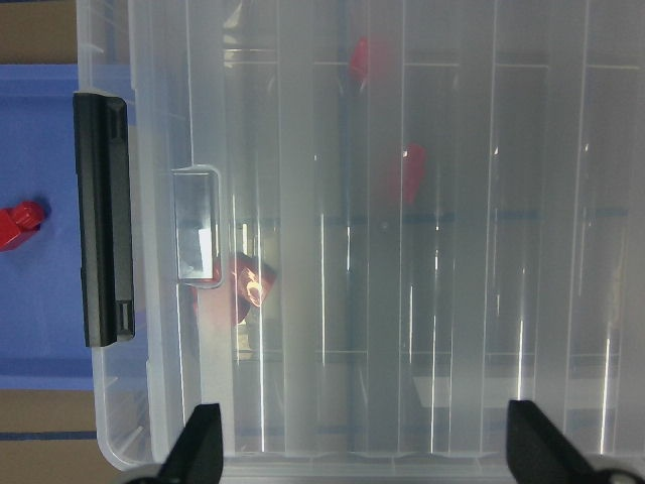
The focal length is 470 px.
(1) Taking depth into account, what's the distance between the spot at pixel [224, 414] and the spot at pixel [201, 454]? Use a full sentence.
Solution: The direct distance between the spot at pixel [224, 414] and the spot at pixel [201, 454] works out to 16.6 inches.
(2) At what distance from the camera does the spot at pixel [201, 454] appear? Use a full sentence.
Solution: The image puts the spot at pixel [201, 454] at a depth of 4.8 inches.
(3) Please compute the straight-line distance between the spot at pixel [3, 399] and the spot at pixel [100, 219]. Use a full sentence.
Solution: Measured in 3D, the distance from the spot at pixel [3, 399] to the spot at pixel [100, 219] is 13.4 inches.
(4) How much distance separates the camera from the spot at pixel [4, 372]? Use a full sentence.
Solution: The depth at the spot at pixel [4, 372] is 19.7 inches.
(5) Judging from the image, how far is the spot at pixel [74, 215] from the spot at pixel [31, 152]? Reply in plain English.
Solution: Straight-line distance, the spot at pixel [74, 215] to the spot at pixel [31, 152]: 3.1 inches.
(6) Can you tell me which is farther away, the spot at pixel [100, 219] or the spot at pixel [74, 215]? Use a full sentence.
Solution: Of the pair the spot at pixel [100, 219] and the spot at pixel [74, 215], the one farther out is the spot at pixel [74, 215].
